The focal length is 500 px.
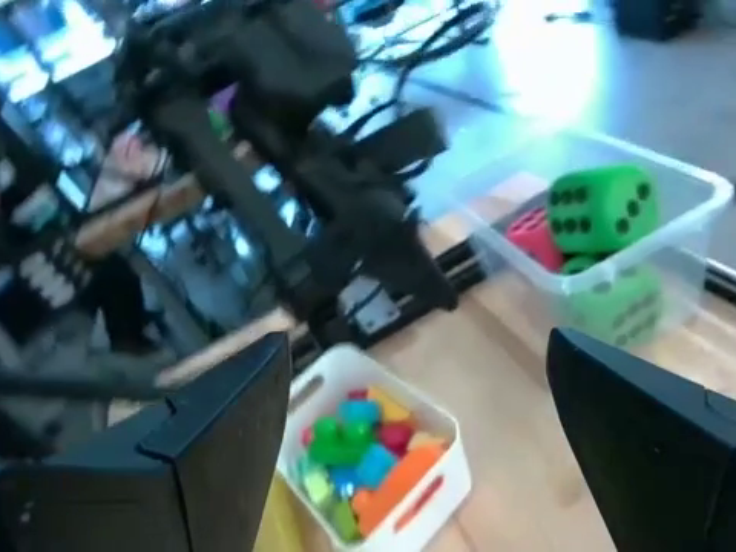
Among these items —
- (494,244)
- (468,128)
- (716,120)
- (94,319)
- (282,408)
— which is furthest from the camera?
(468,128)

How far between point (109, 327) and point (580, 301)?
2014mm

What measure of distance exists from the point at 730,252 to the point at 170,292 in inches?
75.58

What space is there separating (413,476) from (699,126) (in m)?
2.50

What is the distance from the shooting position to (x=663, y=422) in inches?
2.70

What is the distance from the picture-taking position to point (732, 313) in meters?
0.49

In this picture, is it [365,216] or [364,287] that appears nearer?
[365,216]

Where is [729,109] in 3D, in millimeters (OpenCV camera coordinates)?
(1676, -771, 2234)

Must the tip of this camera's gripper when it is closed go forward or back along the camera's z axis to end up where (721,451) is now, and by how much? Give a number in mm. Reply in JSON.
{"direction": "back", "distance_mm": 51}

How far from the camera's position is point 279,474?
20.87 inches

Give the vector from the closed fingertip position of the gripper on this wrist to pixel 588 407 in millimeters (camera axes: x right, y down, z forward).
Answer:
(26, 6, -21)

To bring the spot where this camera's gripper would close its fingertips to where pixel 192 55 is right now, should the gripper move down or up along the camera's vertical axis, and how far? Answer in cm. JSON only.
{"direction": "up", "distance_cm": 16.0}

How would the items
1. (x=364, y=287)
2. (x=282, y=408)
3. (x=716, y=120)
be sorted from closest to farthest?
(x=282, y=408) < (x=364, y=287) < (x=716, y=120)

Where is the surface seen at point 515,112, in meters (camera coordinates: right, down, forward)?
(0.870, -0.959, 2.892)

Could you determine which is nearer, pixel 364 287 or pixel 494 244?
pixel 494 244

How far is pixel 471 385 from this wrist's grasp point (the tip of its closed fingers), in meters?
0.46

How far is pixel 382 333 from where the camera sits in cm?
64.8

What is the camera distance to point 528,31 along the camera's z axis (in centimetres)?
395.7

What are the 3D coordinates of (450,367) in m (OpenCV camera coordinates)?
(0.095, 0.106, 0.576)

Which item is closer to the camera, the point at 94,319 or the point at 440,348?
the point at 440,348

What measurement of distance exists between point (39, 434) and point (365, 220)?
48.2 centimetres

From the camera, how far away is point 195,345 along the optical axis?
1761 millimetres

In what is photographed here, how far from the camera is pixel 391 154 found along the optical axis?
0.34 meters

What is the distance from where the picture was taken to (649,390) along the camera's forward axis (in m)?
0.07

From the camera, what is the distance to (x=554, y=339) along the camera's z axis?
104 millimetres

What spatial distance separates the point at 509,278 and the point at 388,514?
30.7cm

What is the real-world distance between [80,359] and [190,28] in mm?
1979
